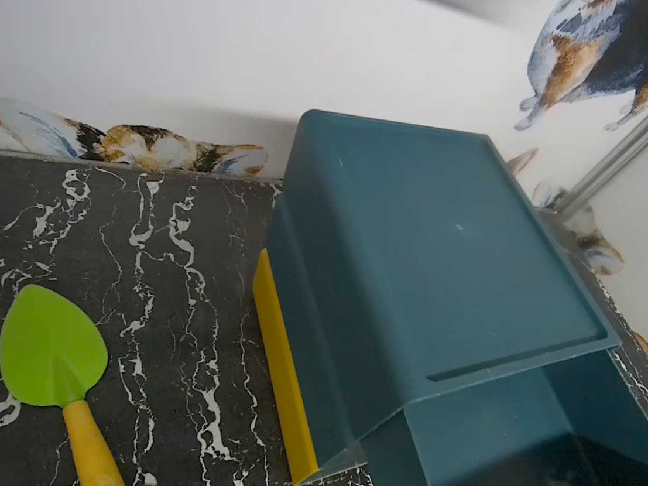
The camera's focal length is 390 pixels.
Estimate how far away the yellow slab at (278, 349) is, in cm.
33.4
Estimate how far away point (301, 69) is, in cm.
46.7
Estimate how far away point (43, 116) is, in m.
0.427
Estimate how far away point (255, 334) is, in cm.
42.0
